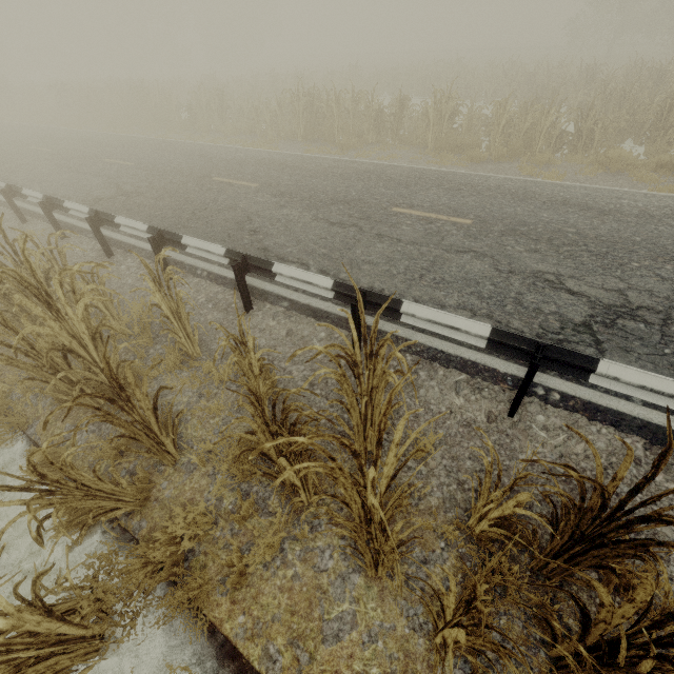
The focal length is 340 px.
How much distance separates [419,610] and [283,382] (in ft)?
8.77

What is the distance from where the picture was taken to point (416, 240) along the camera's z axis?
21.2ft

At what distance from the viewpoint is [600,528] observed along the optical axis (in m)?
2.02

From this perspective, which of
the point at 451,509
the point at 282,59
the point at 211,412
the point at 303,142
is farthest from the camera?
the point at 282,59

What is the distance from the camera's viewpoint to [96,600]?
110 inches

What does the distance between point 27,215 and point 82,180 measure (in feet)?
7.47

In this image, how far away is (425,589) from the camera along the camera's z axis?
2678 mm

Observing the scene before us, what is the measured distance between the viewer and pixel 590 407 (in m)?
3.70

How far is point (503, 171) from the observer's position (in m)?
10.0

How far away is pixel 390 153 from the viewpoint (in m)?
12.2

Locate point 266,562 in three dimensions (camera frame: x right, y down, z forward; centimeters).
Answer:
(-60, 194, 289)

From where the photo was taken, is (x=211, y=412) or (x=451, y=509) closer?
(x=451, y=509)

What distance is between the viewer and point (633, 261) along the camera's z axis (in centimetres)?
549

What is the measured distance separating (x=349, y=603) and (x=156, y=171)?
1275cm

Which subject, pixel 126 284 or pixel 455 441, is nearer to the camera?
pixel 455 441

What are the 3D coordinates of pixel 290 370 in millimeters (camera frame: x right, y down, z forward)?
(-627, 444, 4512)

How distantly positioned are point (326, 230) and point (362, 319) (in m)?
5.06

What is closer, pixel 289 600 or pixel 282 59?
pixel 289 600

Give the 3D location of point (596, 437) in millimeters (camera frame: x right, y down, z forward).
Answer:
(2719, 1053, 3529)

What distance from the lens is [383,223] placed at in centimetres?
709

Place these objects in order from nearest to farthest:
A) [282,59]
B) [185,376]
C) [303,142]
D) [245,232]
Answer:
[185,376]
[245,232]
[303,142]
[282,59]

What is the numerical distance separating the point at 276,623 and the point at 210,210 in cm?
822

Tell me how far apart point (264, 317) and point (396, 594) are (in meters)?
3.93
